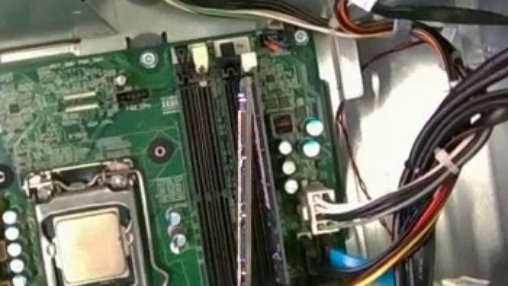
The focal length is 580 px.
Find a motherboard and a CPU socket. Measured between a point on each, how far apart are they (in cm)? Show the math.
Motherboard: pixel (31, 225), depth: about 26.5 cm
CPU socket: pixel (89, 203), depth: about 26.3 cm
Difference across the image: about 2.9 cm
Depth difference = 26.5 - 26.3 = 0.2 cm
Distance = sqrt(difference across the image^2 + depth difference^2) = sqrt(2.9^2 + 0.2^2) = 2.9 cm
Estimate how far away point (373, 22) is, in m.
0.257
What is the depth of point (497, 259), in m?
0.296
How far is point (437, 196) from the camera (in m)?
0.224
